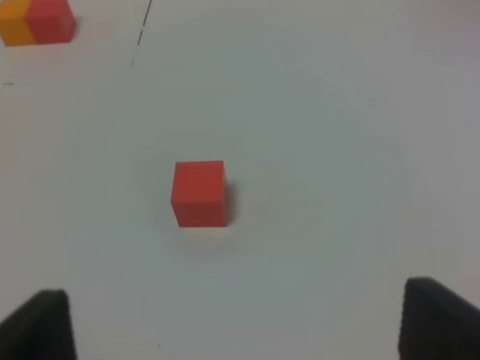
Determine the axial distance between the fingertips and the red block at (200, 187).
266 mm.
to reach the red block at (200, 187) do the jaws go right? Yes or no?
No.
